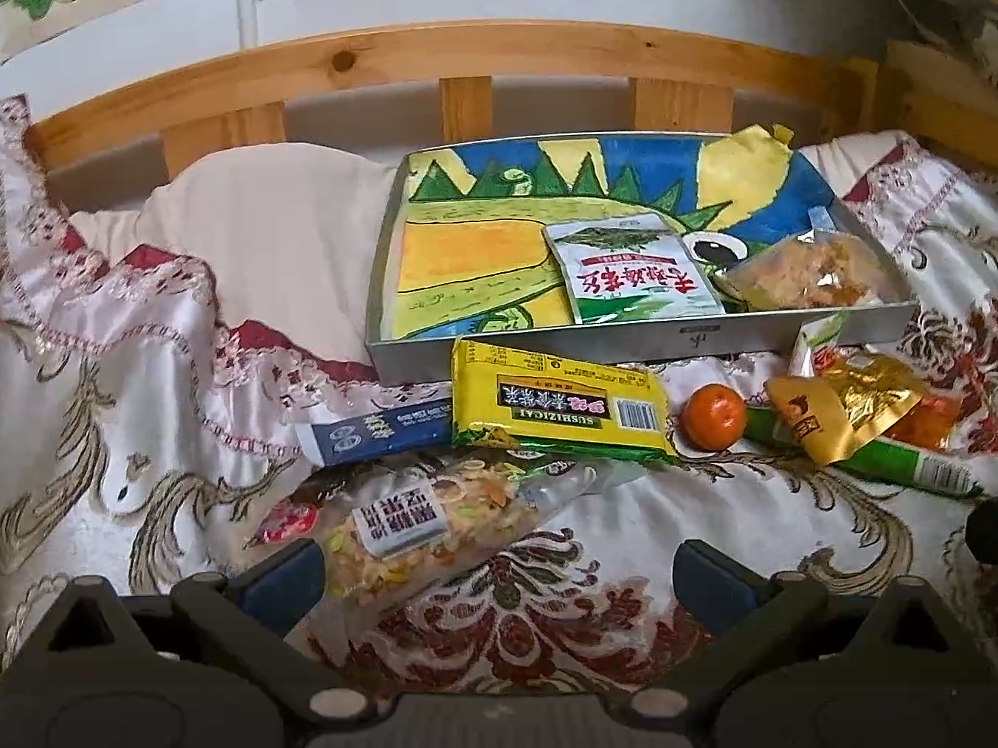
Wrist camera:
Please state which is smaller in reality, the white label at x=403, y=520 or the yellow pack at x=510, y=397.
white label
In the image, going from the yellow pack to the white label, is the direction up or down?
down
